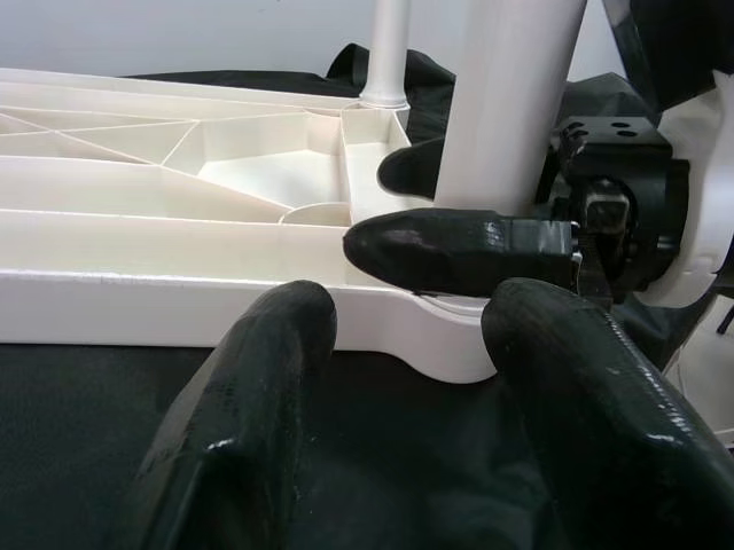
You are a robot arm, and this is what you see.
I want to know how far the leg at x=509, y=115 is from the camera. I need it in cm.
About 14.9 centimetres
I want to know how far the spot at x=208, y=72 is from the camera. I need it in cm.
About 56.2 centimetres
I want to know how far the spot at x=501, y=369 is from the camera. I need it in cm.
About 9.4 centimetres
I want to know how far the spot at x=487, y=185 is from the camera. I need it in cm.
About 16.0 centimetres
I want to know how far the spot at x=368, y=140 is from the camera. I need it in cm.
About 40.5 centimetres
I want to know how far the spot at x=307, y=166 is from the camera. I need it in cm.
About 36.2 centimetres
